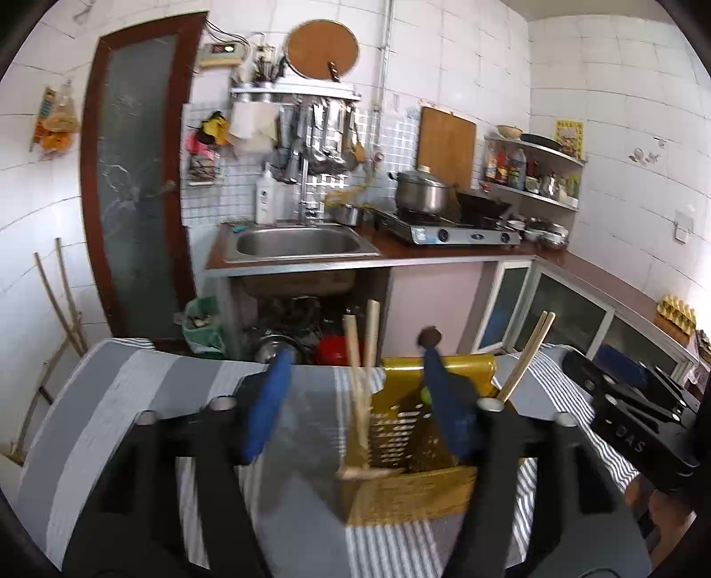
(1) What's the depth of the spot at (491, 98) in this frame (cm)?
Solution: 137.7
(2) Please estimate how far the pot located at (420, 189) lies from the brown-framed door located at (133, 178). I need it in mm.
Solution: 1337
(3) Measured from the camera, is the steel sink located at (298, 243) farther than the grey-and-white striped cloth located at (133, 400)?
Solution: Yes.
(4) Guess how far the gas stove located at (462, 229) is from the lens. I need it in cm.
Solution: 108.1
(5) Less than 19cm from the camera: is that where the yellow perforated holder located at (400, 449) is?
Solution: No.
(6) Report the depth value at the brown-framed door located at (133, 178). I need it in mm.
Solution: 919
